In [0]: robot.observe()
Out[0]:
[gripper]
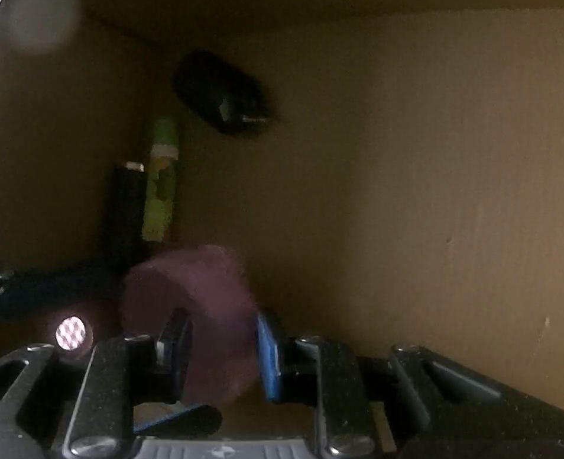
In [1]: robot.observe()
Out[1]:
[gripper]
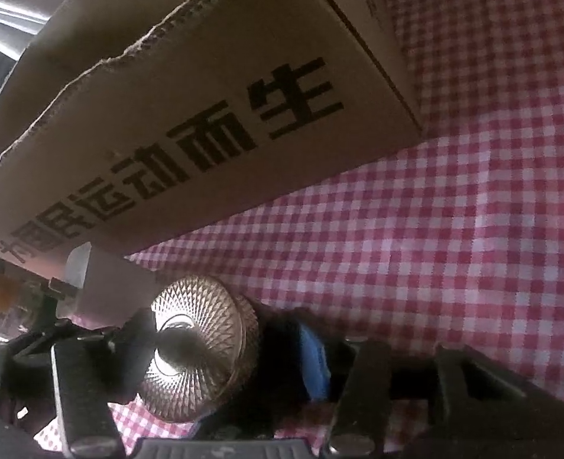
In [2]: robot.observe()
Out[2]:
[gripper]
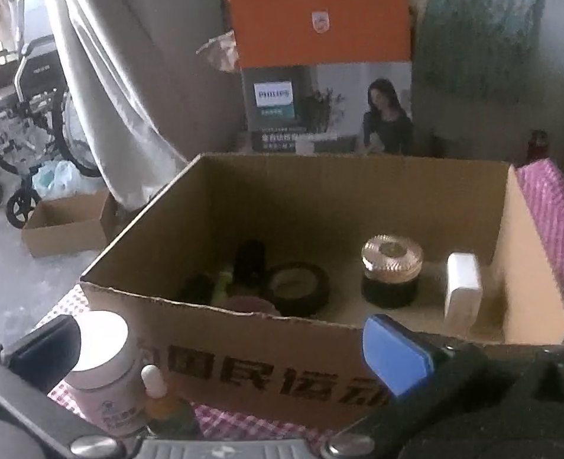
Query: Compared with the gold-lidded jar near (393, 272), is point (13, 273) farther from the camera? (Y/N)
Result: Y
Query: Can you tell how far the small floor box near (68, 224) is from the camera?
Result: 1275mm
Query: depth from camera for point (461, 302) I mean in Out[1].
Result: 140mm
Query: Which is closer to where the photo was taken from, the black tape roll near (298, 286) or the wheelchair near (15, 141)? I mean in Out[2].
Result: the black tape roll
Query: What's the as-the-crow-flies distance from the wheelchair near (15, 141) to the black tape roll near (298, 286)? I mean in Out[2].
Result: 1470mm
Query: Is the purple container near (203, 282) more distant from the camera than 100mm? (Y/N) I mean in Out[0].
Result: Y
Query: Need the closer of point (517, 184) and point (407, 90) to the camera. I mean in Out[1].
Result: point (517, 184)
